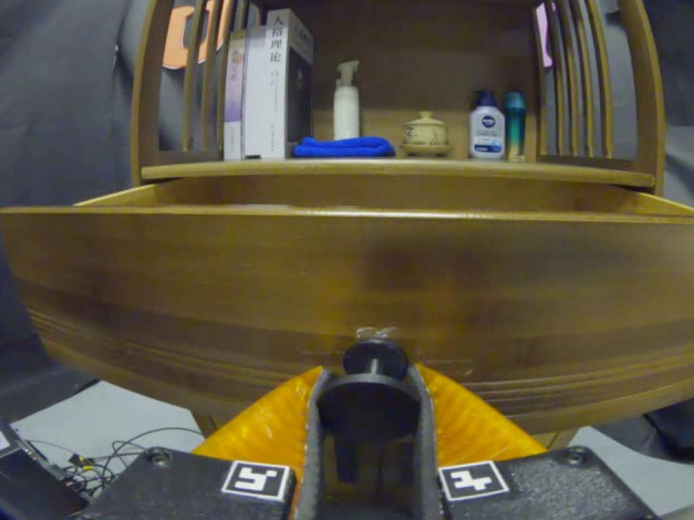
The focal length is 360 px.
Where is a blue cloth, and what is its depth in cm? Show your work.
Location: (349, 148)
Opposite edges: (294, 147), (392, 147)
Size in pixels = 392 - 294 = 98 px
Physical size ≈ 14.2 cm
Distance from the camera = focal length * physical size / size in pixels = 360 * 14.2 / 98 = 52.2 cm
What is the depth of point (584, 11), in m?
0.363
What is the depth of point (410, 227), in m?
0.130
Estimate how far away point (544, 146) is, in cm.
57.3
